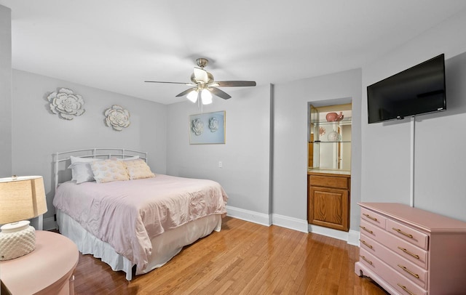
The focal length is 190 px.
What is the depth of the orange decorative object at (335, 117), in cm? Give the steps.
Edge pixels: (325, 117), (343, 116)
Real size ≈ 30.1 cm
Size in the image = √((343 − 325)² + (117 − 116)²) = 18 px
Depth = focal length × real size ÷ size in the image = 190 × 30.1 ÷ 18 = 317.7 cm
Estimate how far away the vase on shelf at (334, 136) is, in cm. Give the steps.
Edge pixels: (327, 136), (341, 136)
Real size ≈ 22.8 cm
Size in the image = 341 − 327 = 14 px
Depth = focal length × real size ÷ size in the image = 190 × 22.8 ÷ 14 = 309.4 cm
